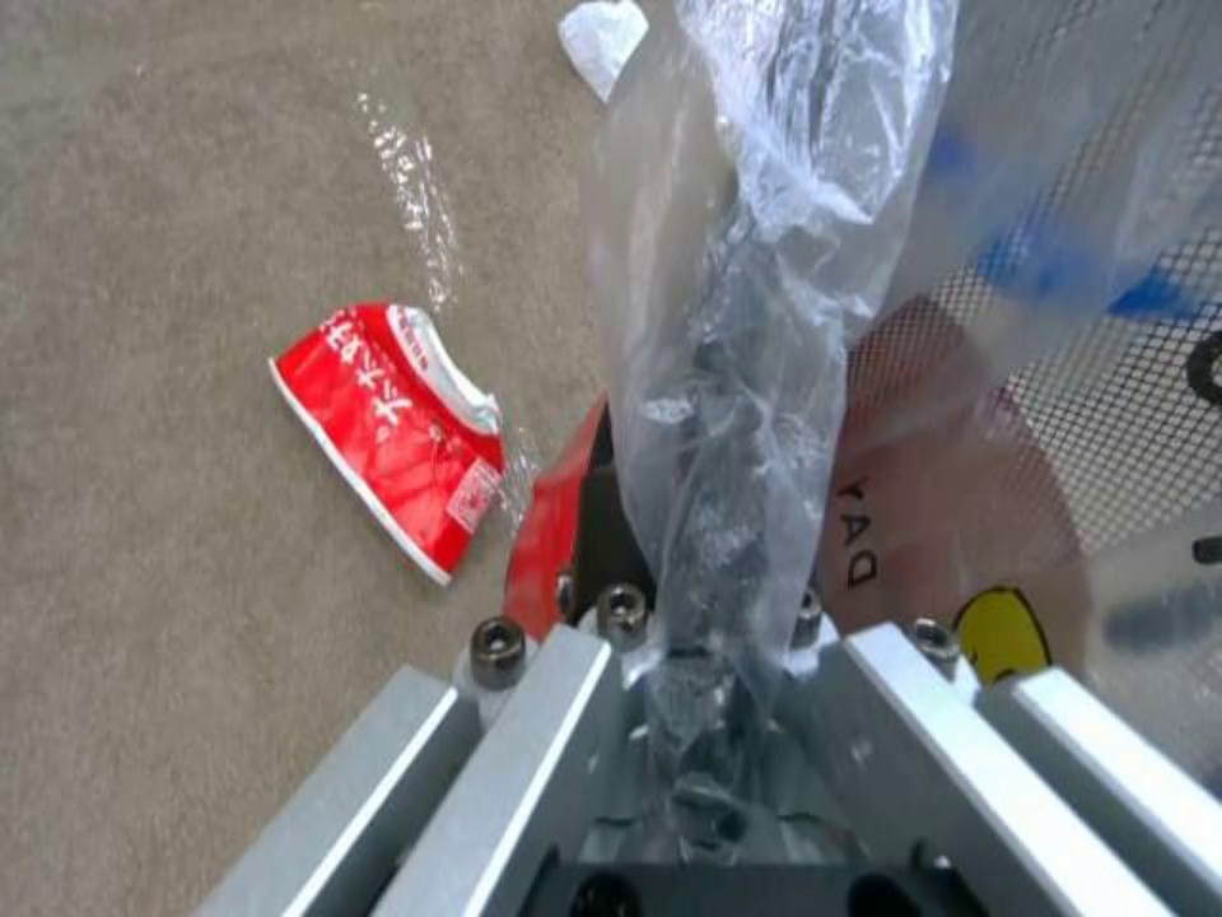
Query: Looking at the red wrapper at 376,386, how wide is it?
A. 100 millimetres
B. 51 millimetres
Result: A
